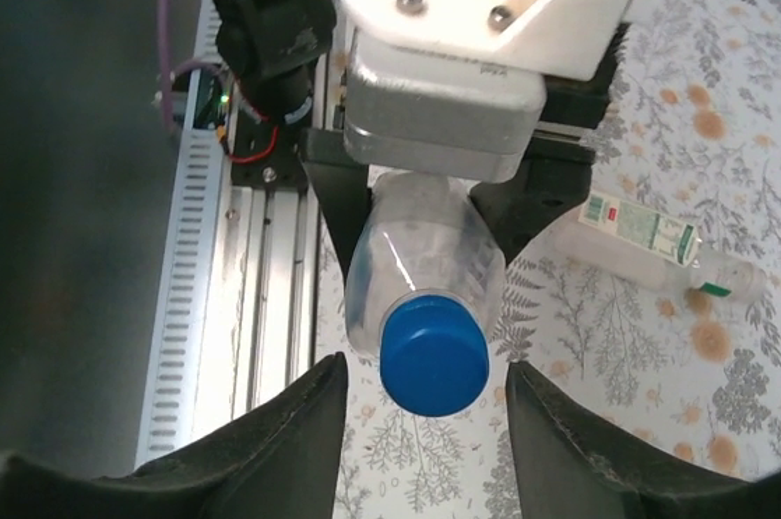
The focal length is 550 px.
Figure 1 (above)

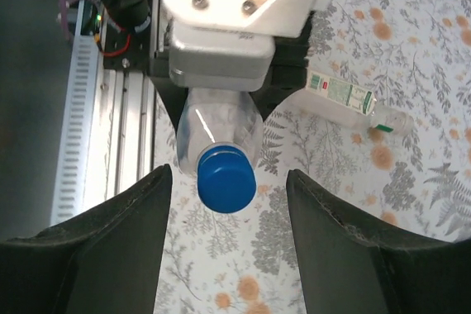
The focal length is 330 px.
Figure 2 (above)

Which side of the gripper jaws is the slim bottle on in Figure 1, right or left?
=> Right.
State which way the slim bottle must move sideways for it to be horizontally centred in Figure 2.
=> Left.
